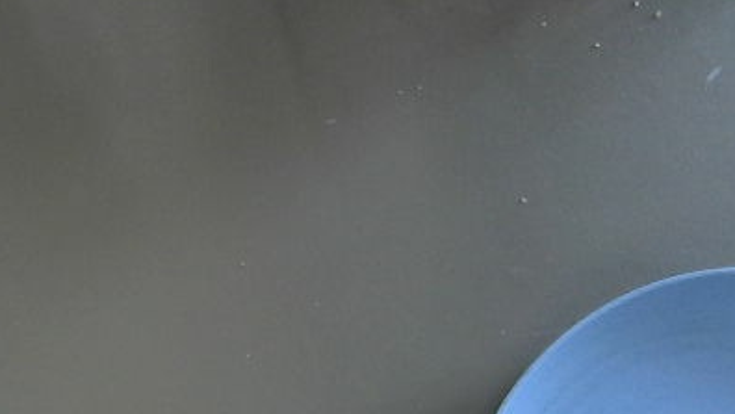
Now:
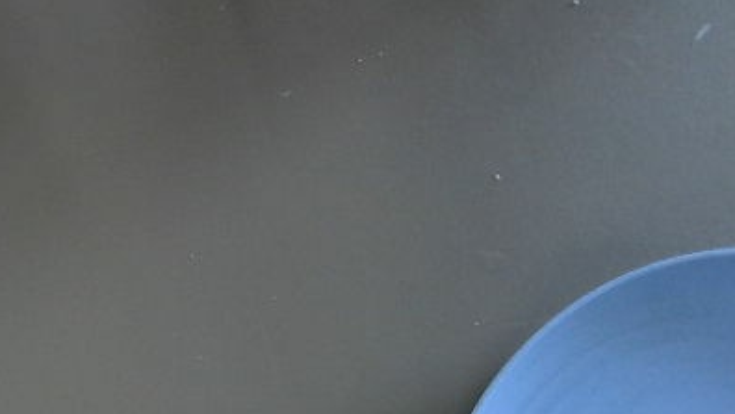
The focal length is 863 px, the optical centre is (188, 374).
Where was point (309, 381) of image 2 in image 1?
[348, 381]
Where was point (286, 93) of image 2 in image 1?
[333, 120]
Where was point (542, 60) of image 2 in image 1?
[566, 96]
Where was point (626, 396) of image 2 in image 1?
[641, 402]
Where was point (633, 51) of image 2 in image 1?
[650, 90]
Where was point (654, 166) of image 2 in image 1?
[668, 193]
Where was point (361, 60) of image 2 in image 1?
[401, 92]
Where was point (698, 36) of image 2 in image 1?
[709, 78]
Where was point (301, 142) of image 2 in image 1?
[345, 164]
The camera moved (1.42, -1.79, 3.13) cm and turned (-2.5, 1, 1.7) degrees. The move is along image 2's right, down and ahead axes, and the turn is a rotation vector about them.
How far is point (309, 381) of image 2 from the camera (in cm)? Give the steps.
Same point in image 1: (348, 381)
Lens distortion: small
Corrected for the turn = (348, 381) rotated by (2.5, -1, -1.7) degrees = (332, 339)
Disparity in y = 339 - 381 = -42 px
Pixels from centre = 339 - 374 = -35 px
Depth = (focal length * move down - pixels from centre * move ahead) / disparity = (863 * (-1.79) - (-35) * 3.13) / (-42) = (-1544.77 - (-109.55)) / (-42) = -1435.22 / (-42) = 34.2 cm
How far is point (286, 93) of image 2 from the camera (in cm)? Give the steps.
Same point in image 1: (333, 120)
Lens distortion: small
Corrected for the turn = (333, 120) rotated by (2.5, -1, -1.7) degrees = (311, 75)
Disparity in x = 311 - 286 = 25 px
Pixels from centre = 311 - 188 = 123 px
Depth = (focal length * move right - pixels from centre * move ahead) / disparity = (863 * 1.42 - 123 * 3.13) / 25 = (1225.46 - 384.99) / 25 = 840.47 / 25 = 33.6 cm
